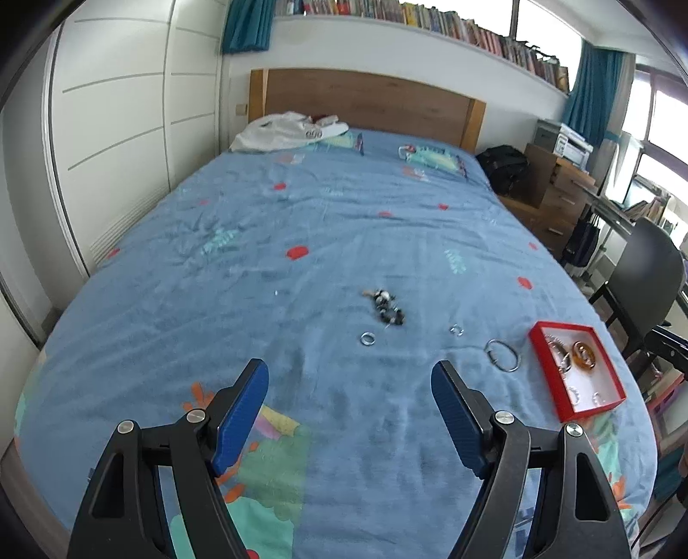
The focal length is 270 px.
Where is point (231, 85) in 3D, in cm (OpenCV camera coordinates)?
(-82.6, -145.1, 128.9)

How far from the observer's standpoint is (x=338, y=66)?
123.0cm

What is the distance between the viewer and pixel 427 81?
1.265m

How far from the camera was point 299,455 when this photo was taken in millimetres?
254

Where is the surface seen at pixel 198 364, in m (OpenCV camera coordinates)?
(-0.206, 0.098, 0.311)

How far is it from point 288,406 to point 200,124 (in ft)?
5.761

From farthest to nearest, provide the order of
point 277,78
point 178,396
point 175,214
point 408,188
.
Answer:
point 277,78 → point 408,188 → point 175,214 → point 178,396

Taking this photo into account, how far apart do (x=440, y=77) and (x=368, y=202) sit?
1.358 meters

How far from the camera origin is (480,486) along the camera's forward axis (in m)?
0.230

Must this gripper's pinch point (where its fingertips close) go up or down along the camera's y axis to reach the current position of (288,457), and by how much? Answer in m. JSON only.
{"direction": "down", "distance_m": 0.149}

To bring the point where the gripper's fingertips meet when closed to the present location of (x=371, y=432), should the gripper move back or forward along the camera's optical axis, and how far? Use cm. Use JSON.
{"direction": "forward", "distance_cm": 15.4}

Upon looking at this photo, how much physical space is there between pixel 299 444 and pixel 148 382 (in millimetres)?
229

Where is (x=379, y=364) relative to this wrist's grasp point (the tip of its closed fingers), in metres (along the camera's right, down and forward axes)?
(0.042, 0.064, 0.224)

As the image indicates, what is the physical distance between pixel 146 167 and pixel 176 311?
3.393 feet

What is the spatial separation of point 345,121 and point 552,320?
1.601 meters

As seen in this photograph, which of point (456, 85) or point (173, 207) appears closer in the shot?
point (173, 207)

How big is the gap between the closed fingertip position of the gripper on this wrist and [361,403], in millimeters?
209

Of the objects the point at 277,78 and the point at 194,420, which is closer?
the point at 194,420

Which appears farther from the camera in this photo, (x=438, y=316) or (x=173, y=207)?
(x=173, y=207)

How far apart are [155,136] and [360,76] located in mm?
1239

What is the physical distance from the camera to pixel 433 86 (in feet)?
4.117

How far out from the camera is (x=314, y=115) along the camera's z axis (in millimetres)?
1344

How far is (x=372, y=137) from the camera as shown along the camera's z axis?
1253 millimetres

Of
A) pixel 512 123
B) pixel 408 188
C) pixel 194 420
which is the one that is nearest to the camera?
pixel 194 420

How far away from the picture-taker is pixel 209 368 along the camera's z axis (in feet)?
1.020

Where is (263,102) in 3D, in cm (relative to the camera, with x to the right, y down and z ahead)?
(-56.6, -125.3, 135.3)

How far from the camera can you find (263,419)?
0.278 metres
